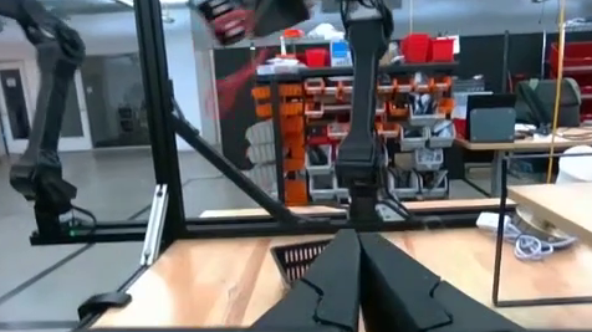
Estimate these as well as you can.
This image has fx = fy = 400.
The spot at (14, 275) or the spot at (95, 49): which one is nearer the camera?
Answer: The spot at (14, 275)
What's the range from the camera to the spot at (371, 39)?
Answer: 0.74 metres
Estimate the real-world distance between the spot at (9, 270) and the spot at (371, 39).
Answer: 2.98 metres
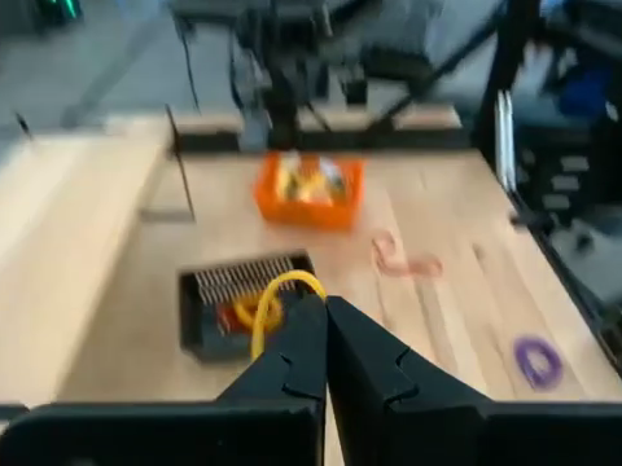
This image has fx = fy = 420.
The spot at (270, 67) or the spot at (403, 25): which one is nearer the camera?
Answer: The spot at (270, 67)
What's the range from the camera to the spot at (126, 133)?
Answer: 0.54 metres
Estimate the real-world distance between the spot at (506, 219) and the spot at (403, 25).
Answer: 0.62 metres
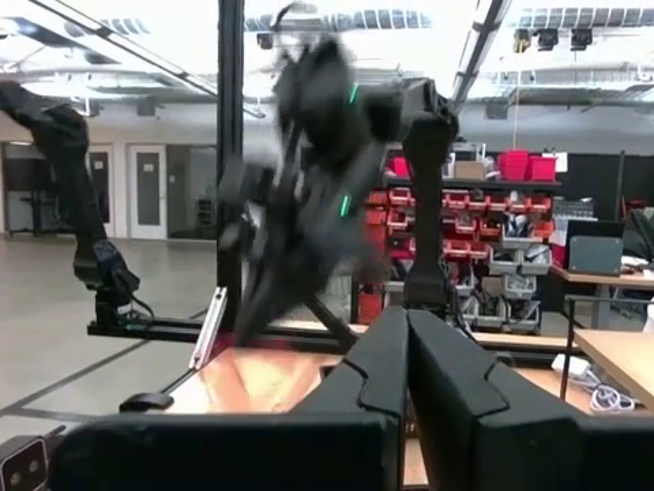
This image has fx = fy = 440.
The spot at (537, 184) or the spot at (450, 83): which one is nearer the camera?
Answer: The spot at (537, 184)
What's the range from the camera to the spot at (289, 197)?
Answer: 0.33 metres
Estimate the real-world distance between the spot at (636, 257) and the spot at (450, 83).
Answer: 2.28 metres
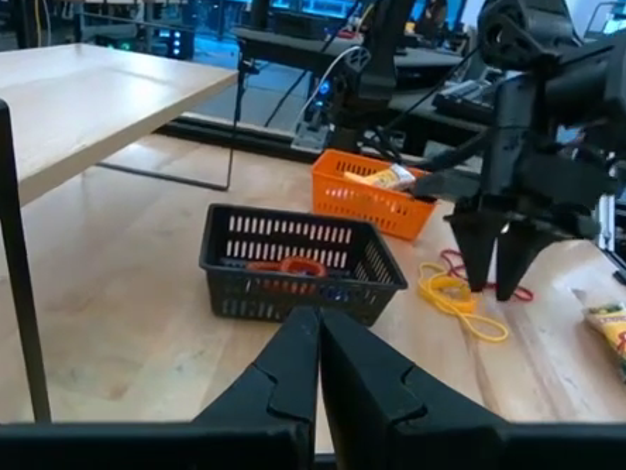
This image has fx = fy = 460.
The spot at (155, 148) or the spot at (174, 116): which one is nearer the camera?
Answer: The spot at (174, 116)
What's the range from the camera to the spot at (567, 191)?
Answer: 0.40 metres
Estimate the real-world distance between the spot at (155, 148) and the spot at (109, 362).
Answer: 0.45 metres
